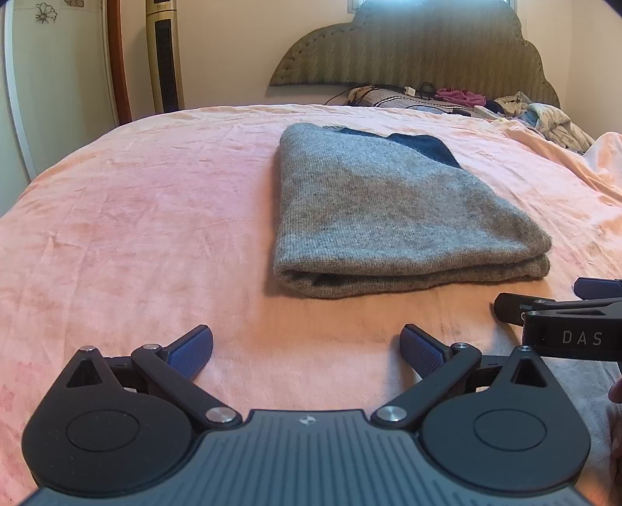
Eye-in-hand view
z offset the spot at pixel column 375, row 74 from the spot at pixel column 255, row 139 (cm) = 77.2
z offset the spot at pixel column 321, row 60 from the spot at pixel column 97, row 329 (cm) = 96.5
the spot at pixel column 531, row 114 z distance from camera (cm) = 89.8
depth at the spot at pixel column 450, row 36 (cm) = 102.5
